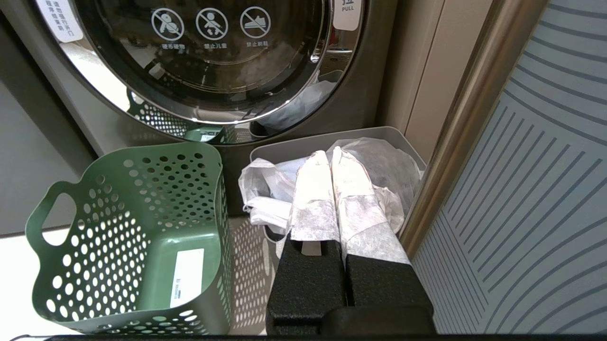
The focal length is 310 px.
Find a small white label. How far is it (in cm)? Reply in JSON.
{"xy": [186, 290], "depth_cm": 75.3}
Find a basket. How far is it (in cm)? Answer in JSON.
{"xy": [148, 193], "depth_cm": 75.2}
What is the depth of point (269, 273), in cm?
79.9
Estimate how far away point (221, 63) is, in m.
0.575
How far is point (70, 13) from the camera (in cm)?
48.0
